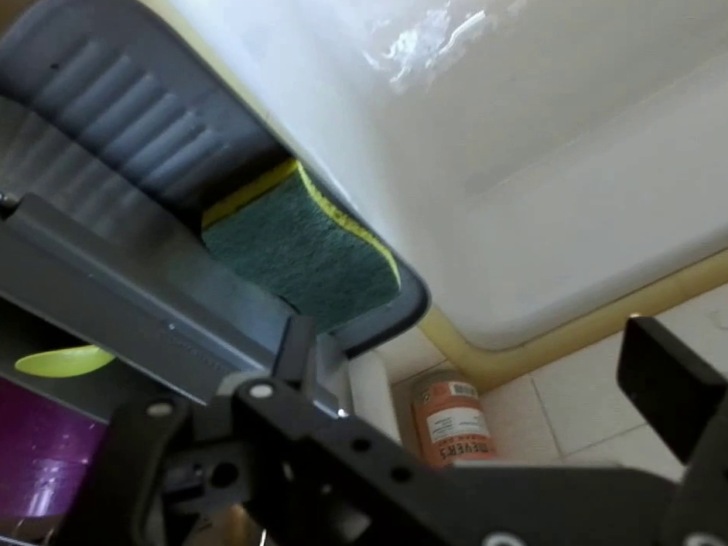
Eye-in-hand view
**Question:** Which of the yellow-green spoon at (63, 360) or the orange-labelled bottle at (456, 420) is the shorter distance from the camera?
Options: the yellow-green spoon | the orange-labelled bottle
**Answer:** the yellow-green spoon

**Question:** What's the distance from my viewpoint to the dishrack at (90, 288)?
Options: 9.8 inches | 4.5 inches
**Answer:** 9.8 inches

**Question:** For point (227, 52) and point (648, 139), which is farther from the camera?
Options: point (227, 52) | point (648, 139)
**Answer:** point (648, 139)

